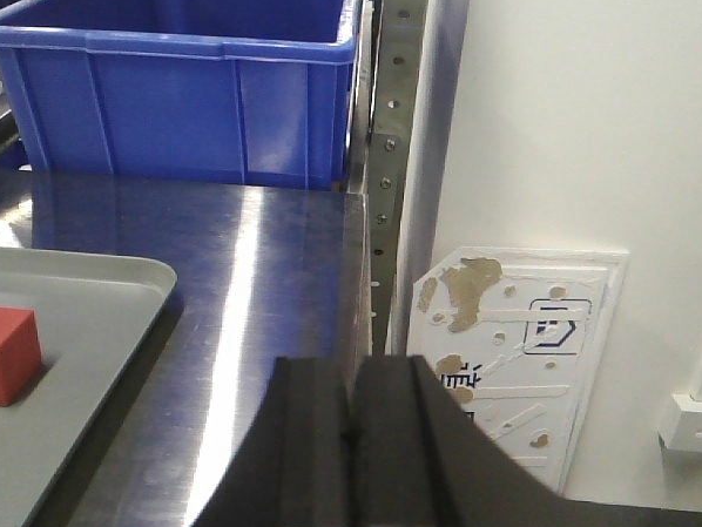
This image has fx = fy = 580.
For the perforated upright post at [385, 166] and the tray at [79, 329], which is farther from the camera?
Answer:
the perforated upright post
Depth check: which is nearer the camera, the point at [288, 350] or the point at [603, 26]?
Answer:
the point at [288, 350]
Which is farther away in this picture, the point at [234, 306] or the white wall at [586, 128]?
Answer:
the white wall at [586, 128]
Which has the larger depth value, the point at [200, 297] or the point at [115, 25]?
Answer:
the point at [115, 25]
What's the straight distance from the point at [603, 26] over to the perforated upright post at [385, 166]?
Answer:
approximately 30.5 cm
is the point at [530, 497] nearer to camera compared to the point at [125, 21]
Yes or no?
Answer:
yes
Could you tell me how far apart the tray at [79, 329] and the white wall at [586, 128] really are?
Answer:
approximately 64.2 cm
